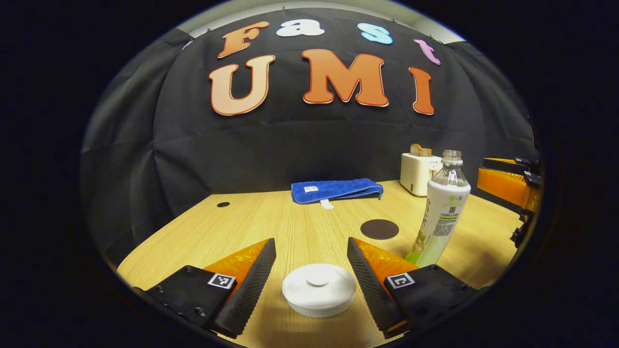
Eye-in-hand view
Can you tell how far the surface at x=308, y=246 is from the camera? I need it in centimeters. 30.2 cm
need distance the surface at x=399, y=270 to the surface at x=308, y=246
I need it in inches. 10.0 in
